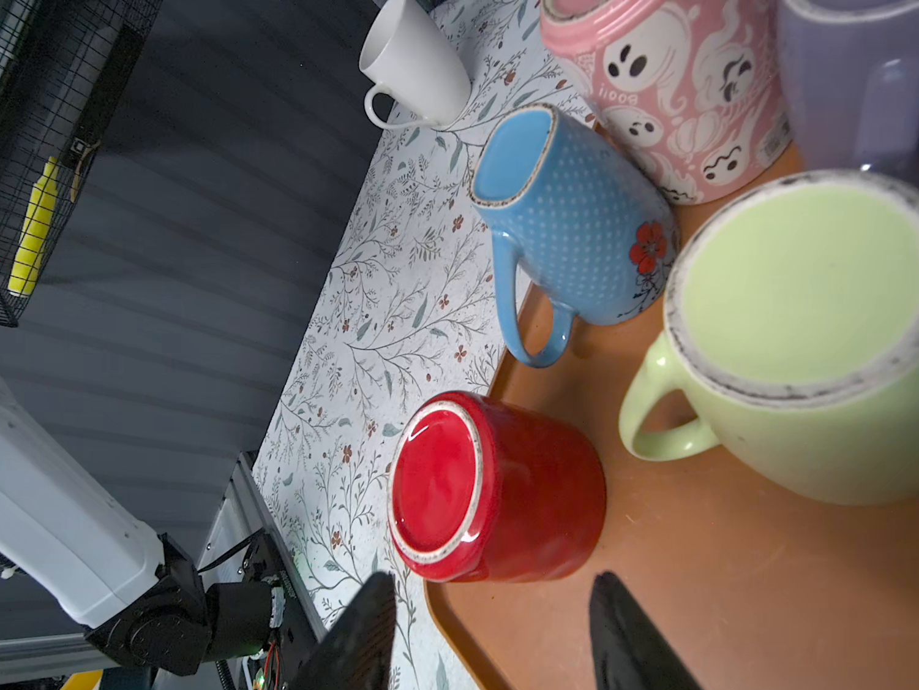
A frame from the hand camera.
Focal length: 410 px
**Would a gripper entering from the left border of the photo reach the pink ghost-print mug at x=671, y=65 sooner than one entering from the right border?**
no

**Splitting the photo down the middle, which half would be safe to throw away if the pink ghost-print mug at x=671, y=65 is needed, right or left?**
left

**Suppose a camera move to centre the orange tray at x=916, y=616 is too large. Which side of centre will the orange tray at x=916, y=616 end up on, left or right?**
left

